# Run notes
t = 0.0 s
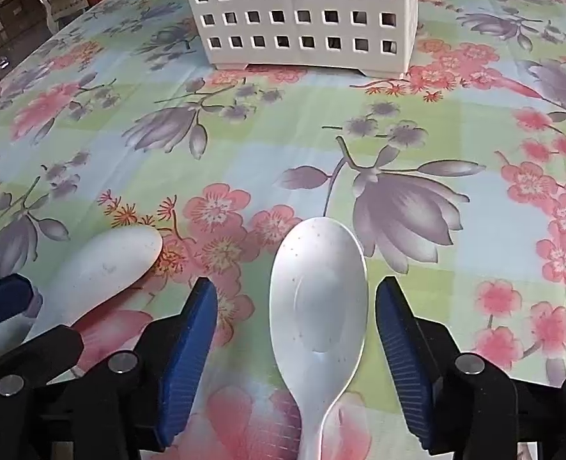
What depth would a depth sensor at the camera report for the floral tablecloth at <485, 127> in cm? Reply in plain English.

In this image, the depth of the floral tablecloth at <485, 127> is roughly 18.7 cm.

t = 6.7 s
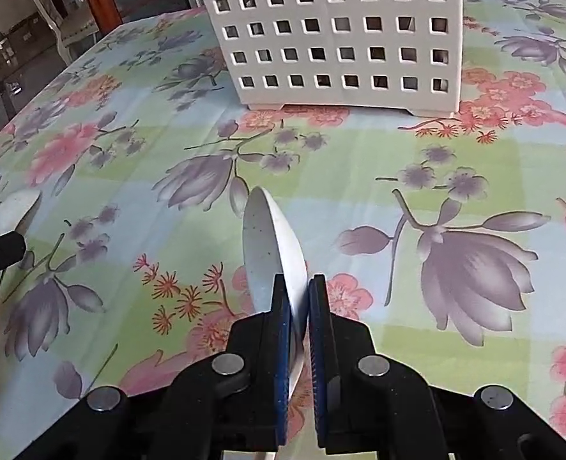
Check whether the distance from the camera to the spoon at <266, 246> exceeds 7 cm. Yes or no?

Yes

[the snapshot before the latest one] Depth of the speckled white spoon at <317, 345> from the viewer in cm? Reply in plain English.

The distance from the camera to the speckled white spoon at <317, 345> comes out to 12.7 cm.

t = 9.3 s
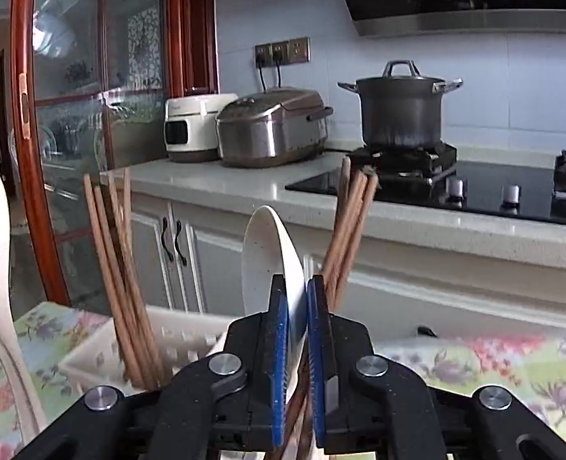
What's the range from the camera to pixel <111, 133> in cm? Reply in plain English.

Along the camera's viewing axis, pixel <111, 133> is 142.9 cm out.

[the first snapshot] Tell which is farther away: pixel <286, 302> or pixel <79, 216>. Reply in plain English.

Between pixel <286, 302> and pixel <79, 216>, the greater distance from the camera belongs to pixel <79, 216>.

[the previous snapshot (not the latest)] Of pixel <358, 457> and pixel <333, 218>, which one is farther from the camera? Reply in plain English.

Of pixel <333, 218> and pixel <358, 457>, the one with the larger depth is pixel <333, 218>.

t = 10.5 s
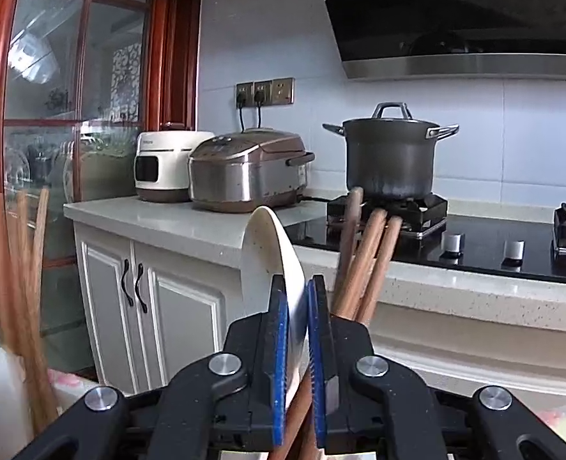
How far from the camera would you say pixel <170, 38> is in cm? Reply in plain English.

The z-distance from the camera to pixel <170, 38> is 146.9 cm.

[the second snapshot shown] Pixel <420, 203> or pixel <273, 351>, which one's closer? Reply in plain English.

Looking at pixel <273, 351> and pixel <420, 203>, what sits nearer the lens is pixel <273, 351>.

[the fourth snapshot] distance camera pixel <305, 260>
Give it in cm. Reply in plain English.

From the lens, pixel <305, 260> is about 60.2 cm away.

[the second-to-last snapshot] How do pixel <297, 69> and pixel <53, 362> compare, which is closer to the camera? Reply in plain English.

Depth-wise, of pixel <297, 69> and pixel <53, 362>, the nearer is pixel <53, 362>.

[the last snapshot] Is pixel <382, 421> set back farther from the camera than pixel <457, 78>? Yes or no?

No

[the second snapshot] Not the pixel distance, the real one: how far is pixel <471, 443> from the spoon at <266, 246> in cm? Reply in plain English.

The Euclidean distance from pixel <471, 443> to the spoon at <266, 246> measures 9.2 cm.

